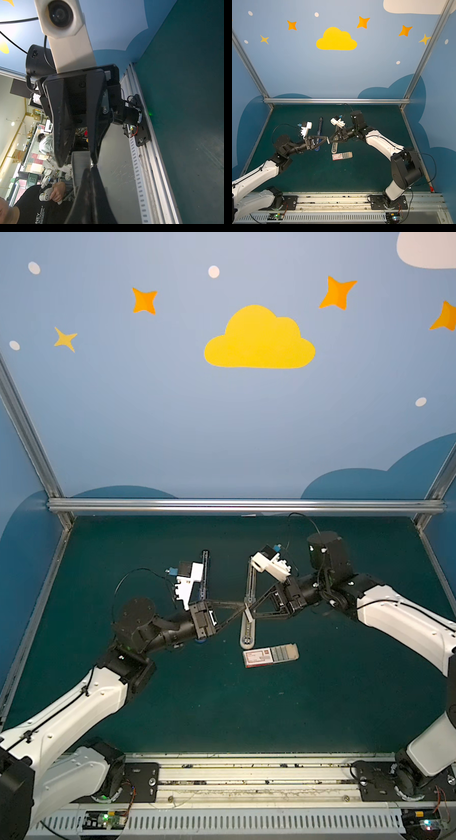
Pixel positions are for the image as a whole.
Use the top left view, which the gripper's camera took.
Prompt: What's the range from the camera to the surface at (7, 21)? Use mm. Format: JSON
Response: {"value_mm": 474}

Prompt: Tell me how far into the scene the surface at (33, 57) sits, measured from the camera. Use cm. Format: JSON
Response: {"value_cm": 17.1}

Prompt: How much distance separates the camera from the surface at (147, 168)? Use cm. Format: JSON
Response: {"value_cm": 43.7}

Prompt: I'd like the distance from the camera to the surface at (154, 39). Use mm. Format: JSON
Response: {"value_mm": 551}

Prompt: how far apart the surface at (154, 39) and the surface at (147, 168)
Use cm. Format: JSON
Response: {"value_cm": 47.2}

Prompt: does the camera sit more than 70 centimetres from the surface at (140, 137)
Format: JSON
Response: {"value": false}

